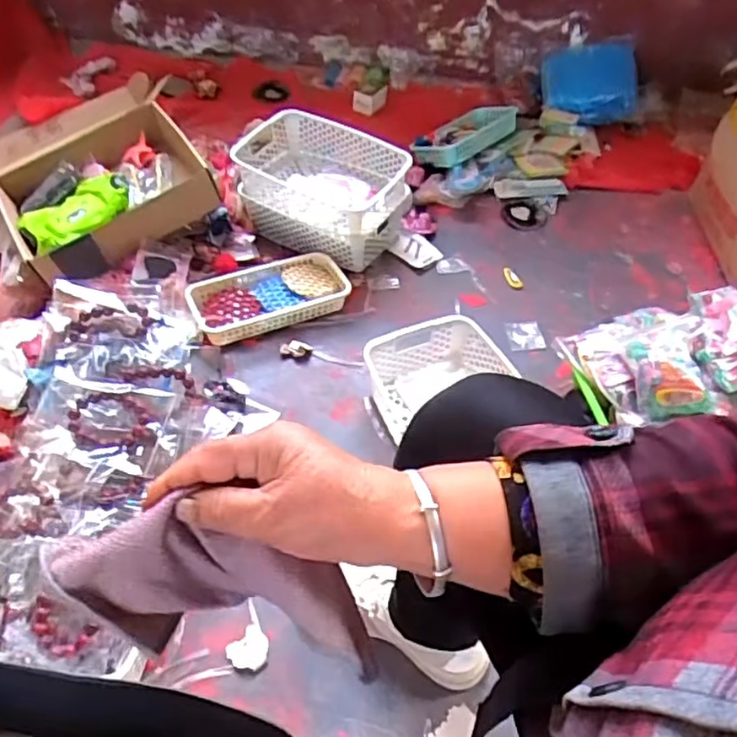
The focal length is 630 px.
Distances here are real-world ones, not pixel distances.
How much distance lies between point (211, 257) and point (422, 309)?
393mm

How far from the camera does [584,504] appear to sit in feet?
1.011

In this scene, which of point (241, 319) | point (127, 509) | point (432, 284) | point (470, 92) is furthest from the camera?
point (470, 92)

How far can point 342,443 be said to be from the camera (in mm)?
938

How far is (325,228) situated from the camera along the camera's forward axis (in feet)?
3.657

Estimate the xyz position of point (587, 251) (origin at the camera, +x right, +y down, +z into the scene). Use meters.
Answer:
(0.450, -0.240, 1.300)

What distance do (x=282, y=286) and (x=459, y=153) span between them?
1.780ft

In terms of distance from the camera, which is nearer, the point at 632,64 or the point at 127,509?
the point at 127,509

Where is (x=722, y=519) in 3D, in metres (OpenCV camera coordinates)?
(0.172, 0.073, 0.307)

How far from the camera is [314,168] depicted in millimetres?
1292

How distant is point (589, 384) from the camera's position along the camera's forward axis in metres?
0.953

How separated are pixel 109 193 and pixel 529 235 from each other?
0.818 m

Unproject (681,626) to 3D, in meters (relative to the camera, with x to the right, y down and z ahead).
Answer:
(0.121, 0.099, 0.243)

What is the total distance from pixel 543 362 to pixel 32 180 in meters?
0.978

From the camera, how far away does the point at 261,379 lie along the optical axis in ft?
3.345

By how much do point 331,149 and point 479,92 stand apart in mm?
684

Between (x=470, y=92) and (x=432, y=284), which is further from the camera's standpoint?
(x=470, y=92)

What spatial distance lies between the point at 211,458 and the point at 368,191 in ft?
3.089

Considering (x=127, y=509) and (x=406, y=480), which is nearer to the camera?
(x=406, y=480)

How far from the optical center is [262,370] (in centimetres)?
103.8

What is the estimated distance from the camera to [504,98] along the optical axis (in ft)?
5.459

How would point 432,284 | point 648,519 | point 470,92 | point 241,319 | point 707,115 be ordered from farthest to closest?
point 470,92 → point 707,115 → point 432,284 → point 241,319 → point 648,519

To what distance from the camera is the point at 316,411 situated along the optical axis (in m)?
0.982
